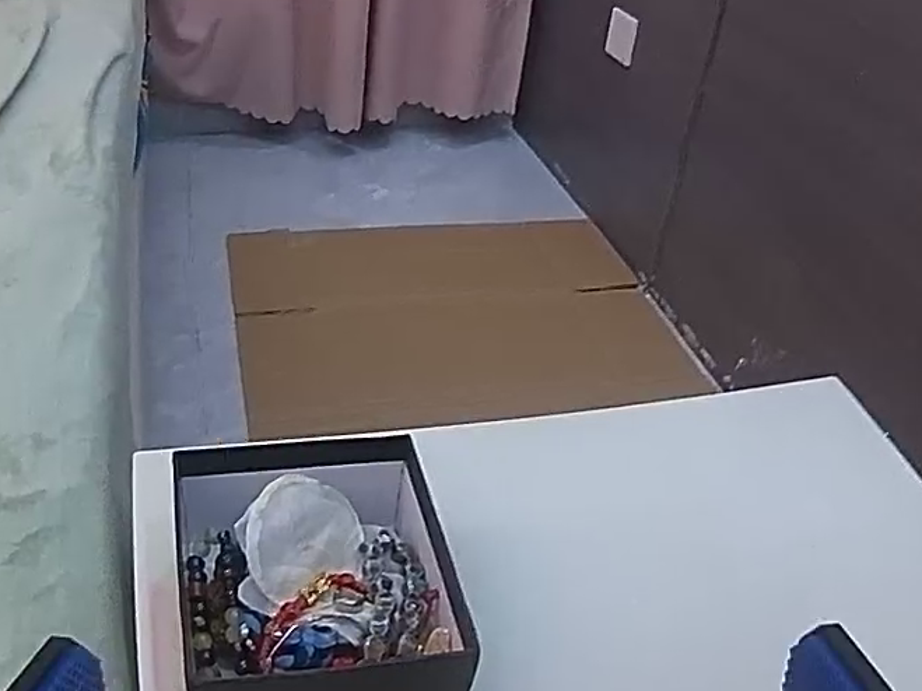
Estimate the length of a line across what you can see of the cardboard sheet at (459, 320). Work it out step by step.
True size ≈ 67.8 cm
Edge pixels: (237, 337), (652, 306)
Apparent size = √((652 - 237)² + (337 - 306)²) = 416 px
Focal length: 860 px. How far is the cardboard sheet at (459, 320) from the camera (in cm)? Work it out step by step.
Distance from the camera = focal length · true size / apparent size = 860 · 67.8 / 416 = 140.2 cm
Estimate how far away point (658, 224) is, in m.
1.402
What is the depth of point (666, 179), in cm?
135.9
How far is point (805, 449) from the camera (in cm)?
48.9
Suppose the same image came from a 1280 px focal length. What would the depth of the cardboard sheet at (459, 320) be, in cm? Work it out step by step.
Distance from the camera = focal length · true size / apparent size = 1280 · 67.8 / 416 = 208.6 cm
